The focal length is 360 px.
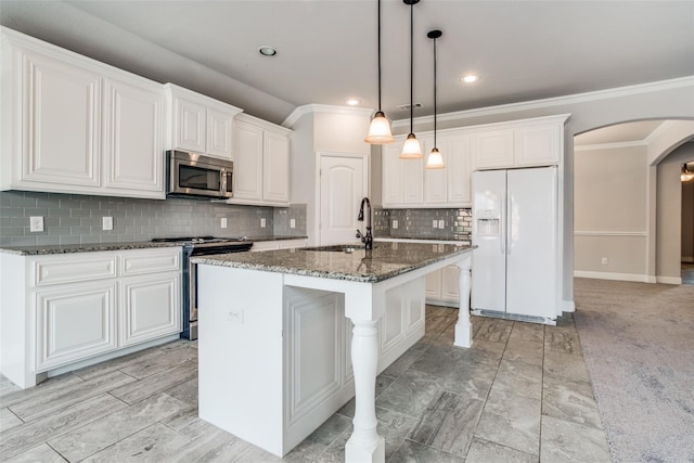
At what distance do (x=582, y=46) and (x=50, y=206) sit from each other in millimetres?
4636

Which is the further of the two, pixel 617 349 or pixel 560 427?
pixel 617 349

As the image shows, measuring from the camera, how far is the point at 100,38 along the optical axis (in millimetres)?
2830

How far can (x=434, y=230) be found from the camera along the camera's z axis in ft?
17.4

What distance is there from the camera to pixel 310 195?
472 centimetres

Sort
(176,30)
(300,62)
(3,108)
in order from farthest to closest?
(300,62) > (176,30) > (3,108)

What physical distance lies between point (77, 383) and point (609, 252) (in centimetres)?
836

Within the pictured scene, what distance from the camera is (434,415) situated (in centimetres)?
205

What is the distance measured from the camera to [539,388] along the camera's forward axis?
7.84 ft

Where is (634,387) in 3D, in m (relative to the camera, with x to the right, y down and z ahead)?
(1.95, 1.06, 2.42)

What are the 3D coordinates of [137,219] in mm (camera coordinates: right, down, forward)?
(-2006, -114, 3416)

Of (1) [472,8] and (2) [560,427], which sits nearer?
(2) [560,427]

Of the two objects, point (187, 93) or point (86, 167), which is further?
point (187, 93)

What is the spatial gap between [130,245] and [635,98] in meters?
5.39

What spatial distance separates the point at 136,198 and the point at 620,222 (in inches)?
318

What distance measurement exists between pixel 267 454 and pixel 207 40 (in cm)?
313

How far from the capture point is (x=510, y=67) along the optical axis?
3.55 m

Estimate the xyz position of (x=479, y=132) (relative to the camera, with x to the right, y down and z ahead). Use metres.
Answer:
(1.67, -1.24, 4.49)

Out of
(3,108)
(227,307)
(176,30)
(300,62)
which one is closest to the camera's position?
(227,307)

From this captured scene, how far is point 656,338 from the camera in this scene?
3443mm

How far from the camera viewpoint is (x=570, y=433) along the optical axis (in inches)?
74.3

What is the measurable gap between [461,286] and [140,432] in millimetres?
2513

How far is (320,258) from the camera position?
2.02 m
